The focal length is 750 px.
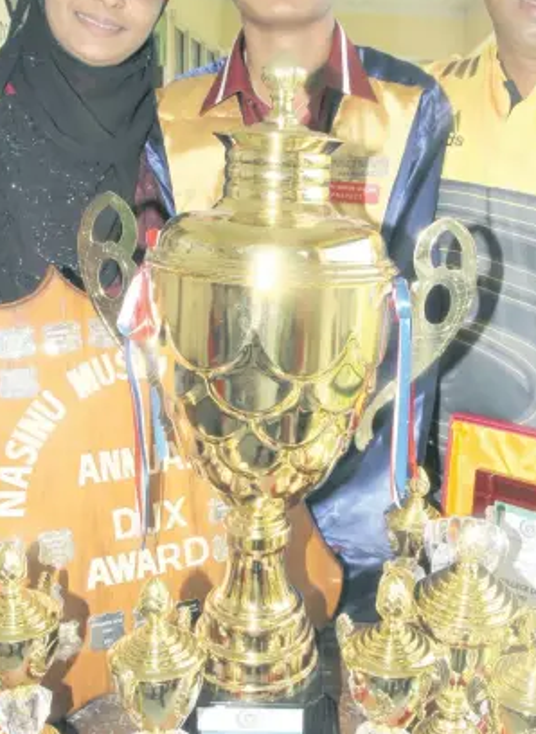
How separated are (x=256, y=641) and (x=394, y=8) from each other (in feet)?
3.55

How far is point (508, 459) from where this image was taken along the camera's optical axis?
1036mm

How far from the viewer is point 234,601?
32.6 inches

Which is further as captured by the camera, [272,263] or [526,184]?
[526,184]

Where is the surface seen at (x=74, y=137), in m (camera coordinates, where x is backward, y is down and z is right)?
(-1.06, -0.32, -0.27)

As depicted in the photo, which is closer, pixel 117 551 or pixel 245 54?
pixel 117 551

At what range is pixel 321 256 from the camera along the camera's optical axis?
674mm

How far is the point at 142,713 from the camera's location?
0.67 meters

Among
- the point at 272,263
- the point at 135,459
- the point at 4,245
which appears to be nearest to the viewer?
the point at 272,263

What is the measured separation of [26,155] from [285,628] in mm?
701

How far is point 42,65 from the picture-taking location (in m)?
1.05

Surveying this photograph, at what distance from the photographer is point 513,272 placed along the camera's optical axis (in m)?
1.05

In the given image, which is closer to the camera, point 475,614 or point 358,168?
point 475,614

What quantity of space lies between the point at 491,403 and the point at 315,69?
1.82 ft

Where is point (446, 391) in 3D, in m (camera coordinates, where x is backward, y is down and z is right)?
(-1.14, 0.04, 0.27)

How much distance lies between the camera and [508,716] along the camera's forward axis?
64 centimetres

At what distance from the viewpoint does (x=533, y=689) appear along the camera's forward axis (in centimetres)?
64

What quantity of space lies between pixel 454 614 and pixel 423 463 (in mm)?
461

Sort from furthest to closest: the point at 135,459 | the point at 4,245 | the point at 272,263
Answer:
the point at 4,245 → the point at 135,459 → the point at 272,263

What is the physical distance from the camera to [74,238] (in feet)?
3.41

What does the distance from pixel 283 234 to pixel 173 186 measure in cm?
46

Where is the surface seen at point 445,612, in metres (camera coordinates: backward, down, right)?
(-0.74, 0.24, 0.17)

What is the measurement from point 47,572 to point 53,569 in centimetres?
3
